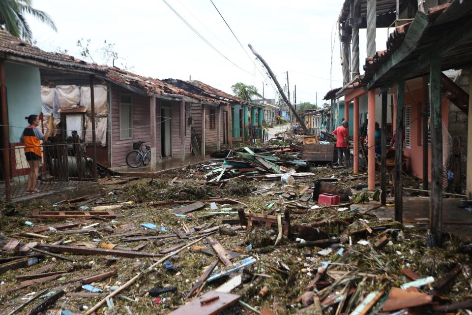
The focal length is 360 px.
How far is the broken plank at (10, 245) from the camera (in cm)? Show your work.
Endpoints: (1, 249), (20, 241)
Actual span ~ 30.4 cm
Apparent span = sqrt((20 - 1)**2 + (249 - 241)**2) = 21 px
Depth = focal length * actual span / apparent span = 360 * 30.4 / 21 = 521.1 cm
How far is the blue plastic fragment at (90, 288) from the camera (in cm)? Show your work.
Endpoints: (82, 285), (100, 292)
Actual span ~ 23.3 cm
Apparent span = sqrt((100 - 82)**2 + (292 - 285)**2) = 19 px
Depth = focal length * actual span / apparent span = 360 * 23.3 / 19 = 441.5 cm
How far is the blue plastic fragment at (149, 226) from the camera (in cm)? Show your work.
Endpoints: (141, 224), (157, 227)
Actual span ~ 31.6 cm
Apparent span = sqrt((157 - 141)**2 + (227 - 224)**2) = 16 px
Depth = focal length * actual span / apparent span = 360 * 31.6 / 16 = 711.0 cm
